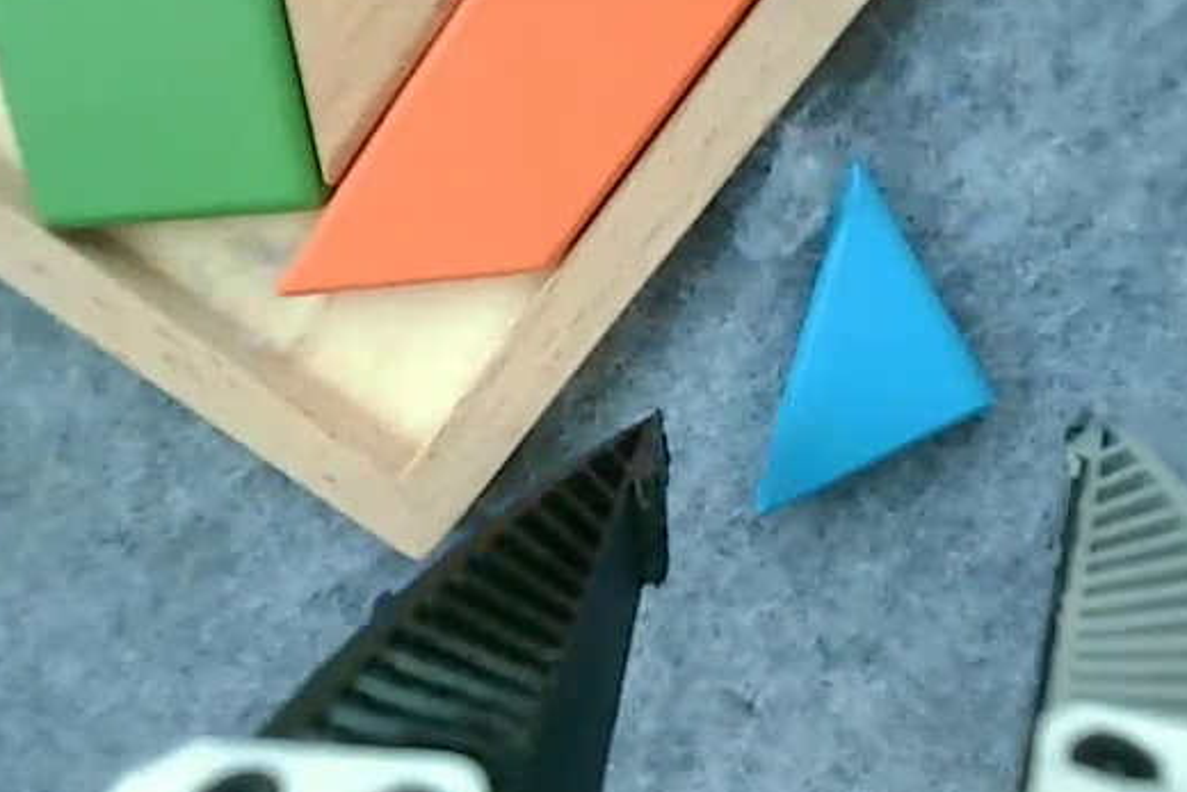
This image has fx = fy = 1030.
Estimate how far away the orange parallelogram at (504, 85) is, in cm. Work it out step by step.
Actual size ≈ 2.6 cm
Edge pixels: (438, 35), (622, 174)
Size in pixels = √((622 − 438)² + (174 − 35)²) = 231 px
Depth = focal length × actual size ÷ size in pixels = 1030 × 2.6 ÷ 231 = 11.6 cm
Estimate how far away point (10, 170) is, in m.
0.129
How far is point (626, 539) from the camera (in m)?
0.114
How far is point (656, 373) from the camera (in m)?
0.138
